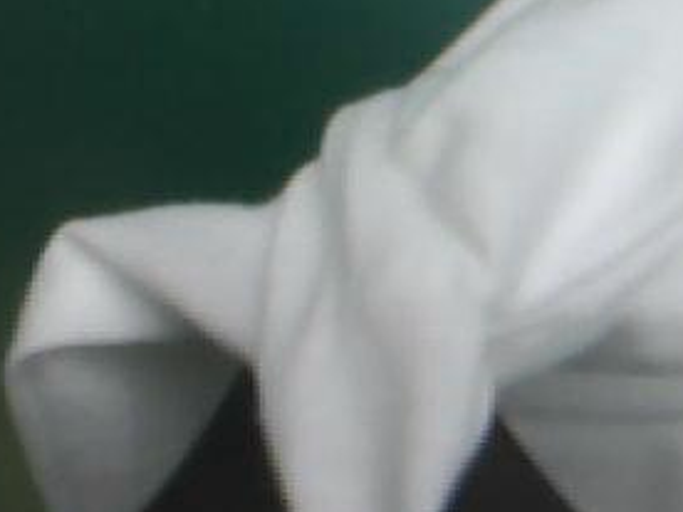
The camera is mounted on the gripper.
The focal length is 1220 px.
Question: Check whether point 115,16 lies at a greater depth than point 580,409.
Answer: yes

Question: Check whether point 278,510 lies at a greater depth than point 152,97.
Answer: no

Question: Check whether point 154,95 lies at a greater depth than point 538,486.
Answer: yes

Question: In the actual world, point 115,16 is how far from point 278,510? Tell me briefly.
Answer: Roughly 123 millimetres in a straight line.

